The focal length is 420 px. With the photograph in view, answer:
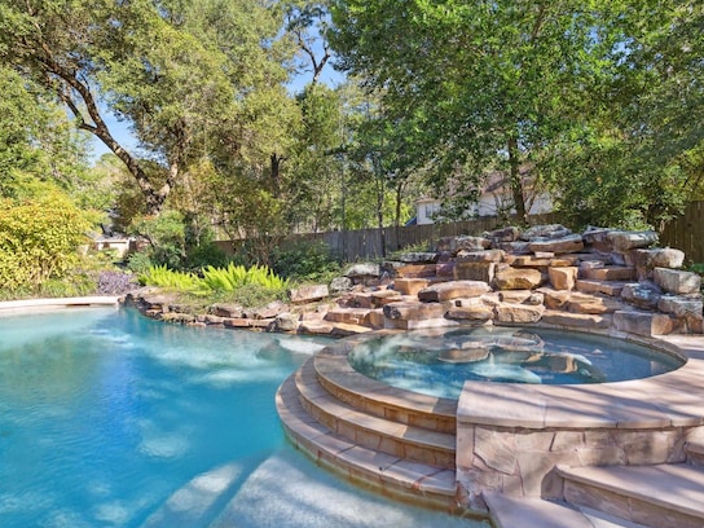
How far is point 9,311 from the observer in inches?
398

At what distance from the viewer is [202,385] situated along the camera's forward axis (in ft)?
15.7

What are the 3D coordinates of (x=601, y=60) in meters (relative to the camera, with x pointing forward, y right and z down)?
(7.88, 4.75, -3.88)

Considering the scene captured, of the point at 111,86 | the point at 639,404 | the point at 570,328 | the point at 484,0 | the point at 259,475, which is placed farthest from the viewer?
the point at 111,86

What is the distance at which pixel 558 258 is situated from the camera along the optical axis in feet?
20.3

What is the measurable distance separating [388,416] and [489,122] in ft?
22.0

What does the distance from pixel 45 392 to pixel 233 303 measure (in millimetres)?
3807

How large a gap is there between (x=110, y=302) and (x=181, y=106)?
5.86 m

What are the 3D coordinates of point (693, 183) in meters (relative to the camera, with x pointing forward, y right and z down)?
(8.31, 6.96, -1.65)

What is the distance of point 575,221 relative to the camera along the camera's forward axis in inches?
306

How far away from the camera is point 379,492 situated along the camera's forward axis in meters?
2.49

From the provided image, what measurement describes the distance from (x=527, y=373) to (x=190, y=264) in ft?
39.8

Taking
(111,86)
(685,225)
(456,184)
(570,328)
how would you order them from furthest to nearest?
(111,86)
(456,184)
(685,225)
(570,328)

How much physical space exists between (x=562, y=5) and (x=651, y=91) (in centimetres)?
235

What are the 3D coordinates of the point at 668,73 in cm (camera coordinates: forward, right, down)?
(755, 583, -351)

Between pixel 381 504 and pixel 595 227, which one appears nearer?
pixel 381 504

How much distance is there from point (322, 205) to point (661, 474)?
1497 cm

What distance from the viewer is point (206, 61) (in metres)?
12.4

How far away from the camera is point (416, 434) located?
8.80ft

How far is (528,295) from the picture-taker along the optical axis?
583cm

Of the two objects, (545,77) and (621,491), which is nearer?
(621,491)

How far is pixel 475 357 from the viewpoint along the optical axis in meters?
4.25

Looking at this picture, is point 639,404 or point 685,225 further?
point 685,225
